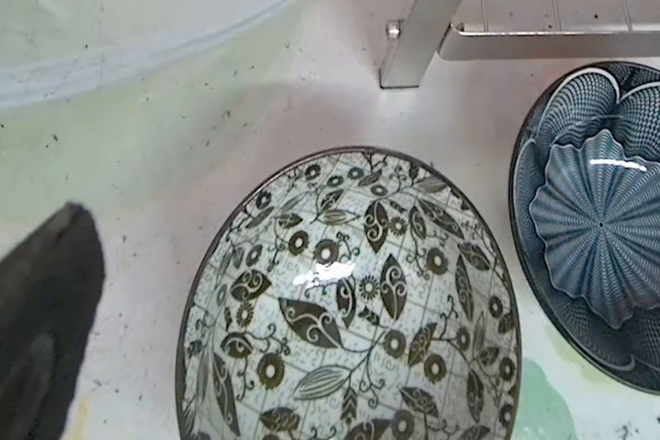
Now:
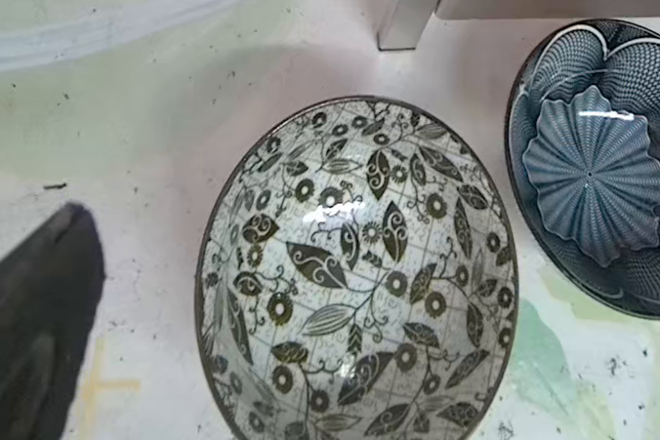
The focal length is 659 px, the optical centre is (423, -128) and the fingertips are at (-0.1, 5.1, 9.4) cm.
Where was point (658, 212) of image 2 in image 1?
out of view
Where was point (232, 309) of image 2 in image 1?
[218, 376]
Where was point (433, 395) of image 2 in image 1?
out of view
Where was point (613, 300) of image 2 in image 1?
[623, 372]
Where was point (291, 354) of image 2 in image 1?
[281, 421]
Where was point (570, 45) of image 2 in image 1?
[581, 88]
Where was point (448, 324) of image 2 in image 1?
[448, 391]
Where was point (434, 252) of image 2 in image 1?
[434, 310]
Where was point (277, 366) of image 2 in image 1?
[266, 435]
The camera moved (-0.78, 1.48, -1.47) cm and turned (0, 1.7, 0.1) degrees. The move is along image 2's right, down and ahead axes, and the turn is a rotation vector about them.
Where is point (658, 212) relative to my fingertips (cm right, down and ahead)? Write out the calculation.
Same point in image 1: out of view, so can't triangulate
Depth ≈ 31.3 cm
Right of the camera ≈ 11.2 cm
Down from the camera ≈ 15.2 cm
Offset = (right, down, depth) − fingertips = (11.2, 15.2, 31.3) − (-0.1, 5.1, 9.4) = (11.3, 10.1, 21.9) cm
Would closing now pinch that exact spot? no
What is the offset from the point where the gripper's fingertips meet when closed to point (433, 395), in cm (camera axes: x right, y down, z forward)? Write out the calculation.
Same point in image 1: out of view, so can't triangulate
Depth ≈ 24.8 cm
Right of the camera ≈ 0.4 cm
Down from the camera ≈ 18.5 cm
Offset = (right, down, depth) − fingertips = (0.4, 18.5, 24.8) − (-0.1, 5.1, 9.4) = (0.5, 13.4, 15.4) cm
Would closing now pinch that exact spot? no
